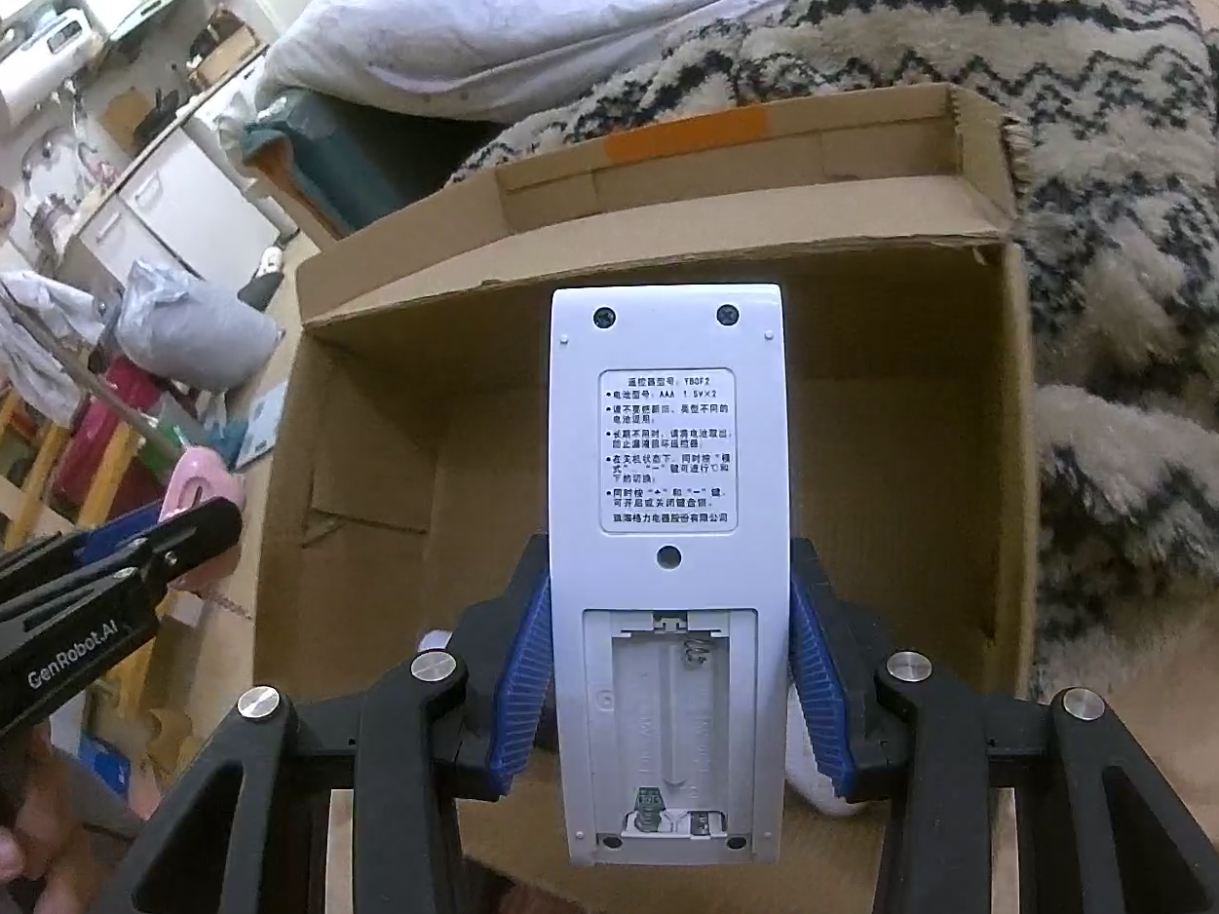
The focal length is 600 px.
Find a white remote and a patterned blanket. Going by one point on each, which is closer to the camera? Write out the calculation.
White remote: pixel (669, 494), depth ≈ 10.5 cm
Patterned blanket: pixel (1135, 265), depth ≈ 17.2 cm
Compare the depths: 10.5 < 17.2
Closer: white remote
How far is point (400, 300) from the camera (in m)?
0.210
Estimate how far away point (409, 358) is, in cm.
26.5
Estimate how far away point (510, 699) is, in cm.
7.5
